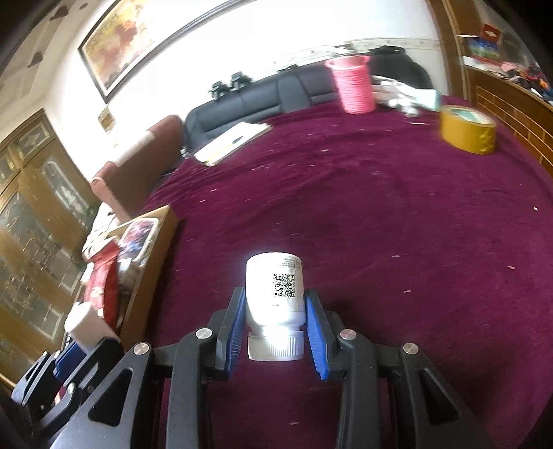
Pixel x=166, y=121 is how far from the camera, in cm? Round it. Approx. 145cm.
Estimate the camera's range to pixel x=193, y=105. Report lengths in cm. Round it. Approx. 149cm.
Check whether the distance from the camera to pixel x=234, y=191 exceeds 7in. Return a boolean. True
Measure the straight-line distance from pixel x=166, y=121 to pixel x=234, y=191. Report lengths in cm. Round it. Approx. 166cm.
